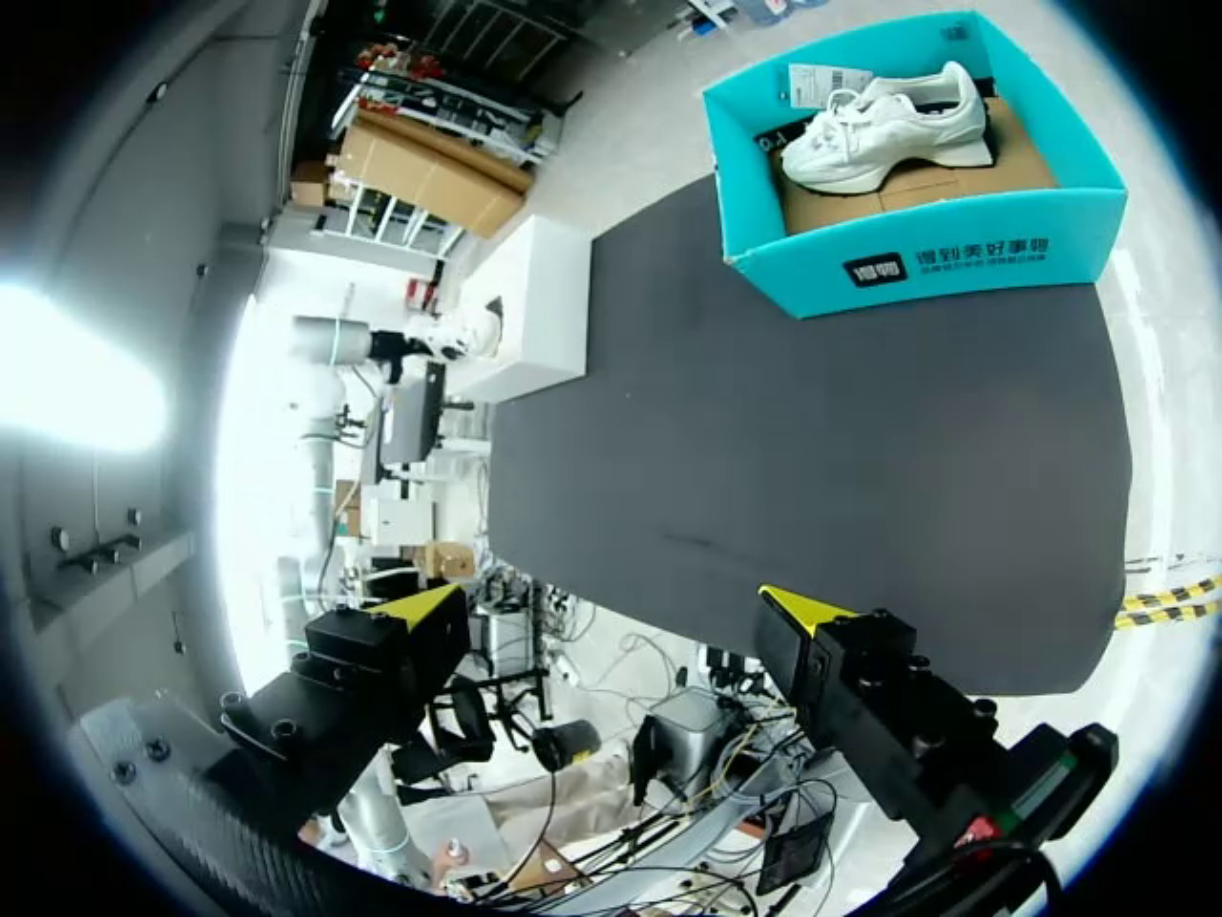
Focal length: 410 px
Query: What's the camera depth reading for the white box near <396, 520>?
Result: 135.3 inches
